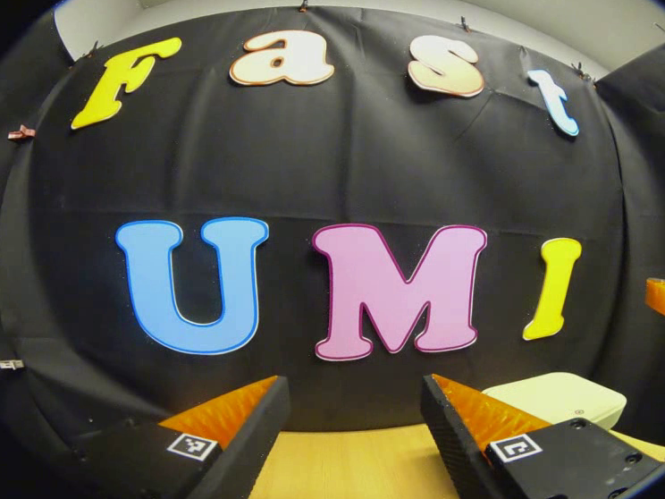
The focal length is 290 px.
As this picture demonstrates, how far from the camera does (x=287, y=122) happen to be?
0.497m

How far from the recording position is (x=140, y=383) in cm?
51.5

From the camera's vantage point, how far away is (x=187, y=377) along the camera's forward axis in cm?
52.0

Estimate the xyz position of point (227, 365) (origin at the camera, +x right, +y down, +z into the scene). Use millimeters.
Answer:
(-220, 268, 518)

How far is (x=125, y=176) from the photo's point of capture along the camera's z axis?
46.6cm

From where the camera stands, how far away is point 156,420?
55.0 centimetres

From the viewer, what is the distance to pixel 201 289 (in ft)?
1.586

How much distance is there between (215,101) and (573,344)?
43.27 inches

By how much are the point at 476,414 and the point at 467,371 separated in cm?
55.3

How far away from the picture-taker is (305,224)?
19.65 inches

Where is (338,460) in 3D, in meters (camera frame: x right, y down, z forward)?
(0.002, 0.560, 0.496)

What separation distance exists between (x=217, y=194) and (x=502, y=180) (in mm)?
560

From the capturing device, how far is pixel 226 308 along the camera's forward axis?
48.9cm

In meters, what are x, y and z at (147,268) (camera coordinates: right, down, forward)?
(-0.357, 0.040, 0.466)

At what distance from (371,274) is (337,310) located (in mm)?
97

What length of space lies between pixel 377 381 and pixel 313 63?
0.795 metres

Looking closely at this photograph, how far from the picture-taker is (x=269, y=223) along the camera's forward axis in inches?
19.50

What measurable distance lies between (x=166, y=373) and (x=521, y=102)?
1.117m
